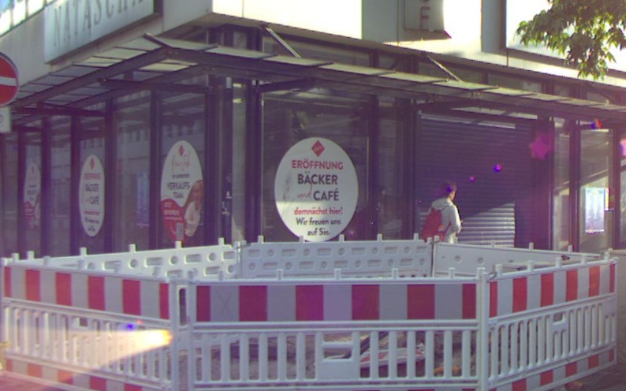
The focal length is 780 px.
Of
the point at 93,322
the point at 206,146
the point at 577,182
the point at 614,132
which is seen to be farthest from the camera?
the point at 614,132

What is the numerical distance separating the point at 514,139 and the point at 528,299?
308 inches

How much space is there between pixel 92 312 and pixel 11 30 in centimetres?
1264

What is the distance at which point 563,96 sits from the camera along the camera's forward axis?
11.5 m

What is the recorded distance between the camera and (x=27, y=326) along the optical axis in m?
6.75

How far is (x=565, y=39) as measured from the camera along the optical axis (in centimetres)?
822

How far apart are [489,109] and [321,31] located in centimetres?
359

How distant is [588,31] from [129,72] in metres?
5.42

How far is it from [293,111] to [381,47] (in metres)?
8.54

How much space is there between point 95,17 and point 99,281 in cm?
731

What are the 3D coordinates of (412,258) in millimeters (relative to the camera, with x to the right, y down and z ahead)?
(1110, 672, 8526)

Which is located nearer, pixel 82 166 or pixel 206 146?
pixel 206 146

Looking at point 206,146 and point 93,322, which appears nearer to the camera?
point 93,322

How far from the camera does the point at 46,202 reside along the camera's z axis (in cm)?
1661

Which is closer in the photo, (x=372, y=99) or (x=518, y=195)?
(x=372, y=99)

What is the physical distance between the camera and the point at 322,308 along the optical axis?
18.3 feet

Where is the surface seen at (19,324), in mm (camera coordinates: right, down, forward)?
(-2436, 1044, 6836)

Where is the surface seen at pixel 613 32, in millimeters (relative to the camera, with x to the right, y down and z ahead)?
(3633, -1886, 9130)

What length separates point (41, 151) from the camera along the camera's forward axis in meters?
16.6

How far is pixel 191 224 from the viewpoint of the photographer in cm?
1101

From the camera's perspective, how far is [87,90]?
41.1 ft

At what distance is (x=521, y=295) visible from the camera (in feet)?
19.1

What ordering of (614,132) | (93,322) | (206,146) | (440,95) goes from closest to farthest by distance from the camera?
(93,322) → (206,146) → (440,95) → (614,132)
